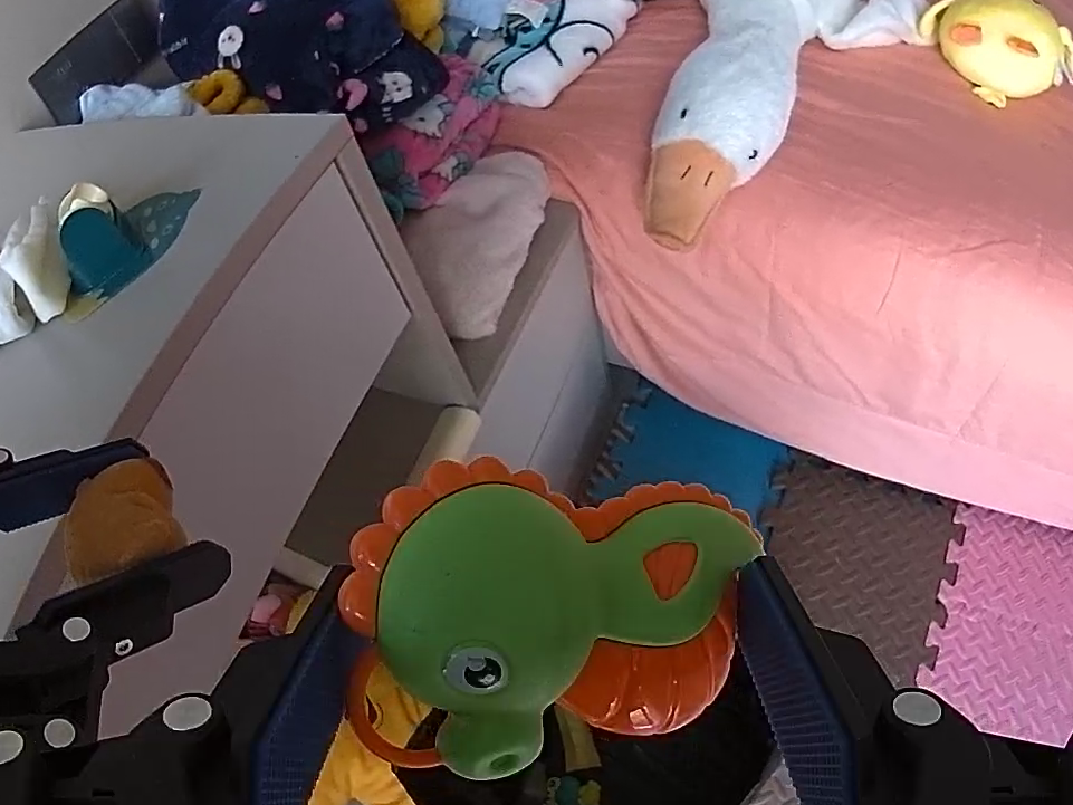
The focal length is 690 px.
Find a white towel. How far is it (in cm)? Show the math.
Location: (470, 243)
Edge pixels: (414, 213), (524, 260)
Size in the image = sqrt((524 - 414)^2 + (260 - 213)^2) = 120 px
Actual size: about 12.6 cm
Distance from the camera = focal length * actual size / size in the image = 690 * 12.6 / 120 = 72.5 cm
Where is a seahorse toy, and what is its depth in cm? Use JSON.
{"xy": [500, 601], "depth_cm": 9.7}
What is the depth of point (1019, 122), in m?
0.675
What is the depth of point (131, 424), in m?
0.282
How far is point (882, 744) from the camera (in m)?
0.070
